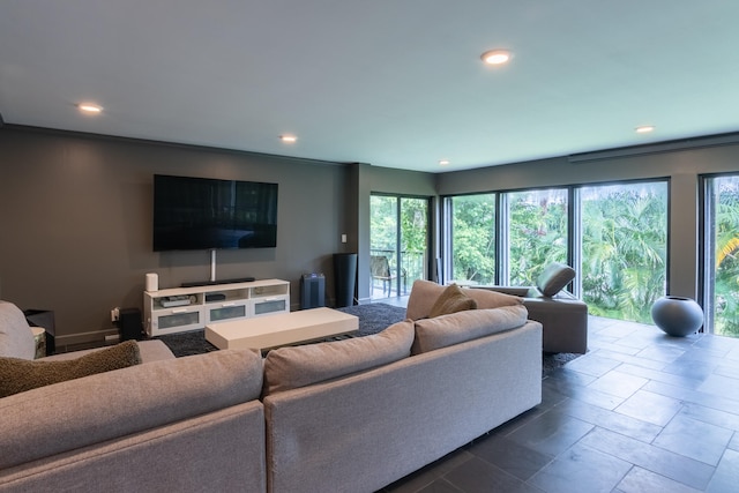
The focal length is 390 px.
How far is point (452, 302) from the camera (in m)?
2.87
